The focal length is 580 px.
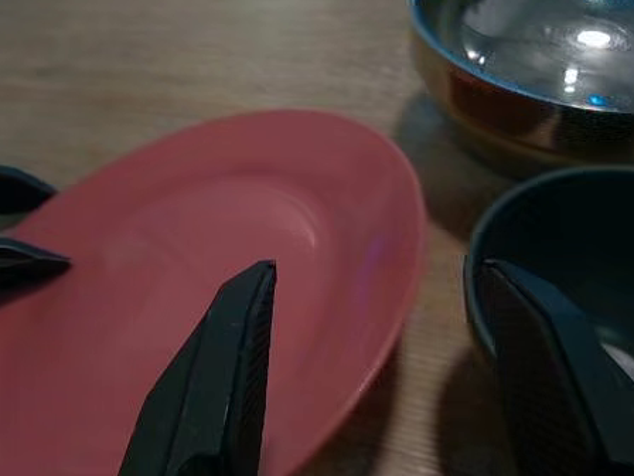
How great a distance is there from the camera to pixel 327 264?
0.217 meters

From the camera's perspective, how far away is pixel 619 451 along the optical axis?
6.5cm

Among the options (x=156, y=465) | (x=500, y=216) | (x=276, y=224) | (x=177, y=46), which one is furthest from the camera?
(x=177, y=46)

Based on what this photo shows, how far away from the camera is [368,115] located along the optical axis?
0.298 m

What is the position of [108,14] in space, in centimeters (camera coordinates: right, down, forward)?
(-15.8, -16.9, 42.3)

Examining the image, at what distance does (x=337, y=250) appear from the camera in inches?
8.54

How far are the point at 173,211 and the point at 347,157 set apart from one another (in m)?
0.082

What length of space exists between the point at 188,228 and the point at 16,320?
0.075 m

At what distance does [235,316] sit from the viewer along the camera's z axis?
0.278ft

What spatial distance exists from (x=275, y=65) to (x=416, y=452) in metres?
0.241

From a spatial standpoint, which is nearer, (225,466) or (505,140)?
(225,466)

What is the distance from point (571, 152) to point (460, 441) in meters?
0.106

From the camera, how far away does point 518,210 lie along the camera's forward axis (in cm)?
17.9

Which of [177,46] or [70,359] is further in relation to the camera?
[177,46]

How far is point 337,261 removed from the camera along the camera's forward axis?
0.214 m

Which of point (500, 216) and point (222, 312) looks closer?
point (222, 312)

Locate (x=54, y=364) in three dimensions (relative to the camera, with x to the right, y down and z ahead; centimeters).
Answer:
(-9.5, 4.6, 21.0)

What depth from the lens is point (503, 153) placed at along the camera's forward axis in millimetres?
230

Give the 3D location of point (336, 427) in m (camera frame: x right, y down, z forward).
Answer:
(0.004, 0.038, 0.119)

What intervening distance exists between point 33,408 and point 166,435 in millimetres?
157

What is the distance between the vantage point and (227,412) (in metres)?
0.070

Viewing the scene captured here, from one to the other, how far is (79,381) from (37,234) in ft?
0.273

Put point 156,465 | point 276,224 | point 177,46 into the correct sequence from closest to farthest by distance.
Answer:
point 156,465 < point 276,224 < point 177,46
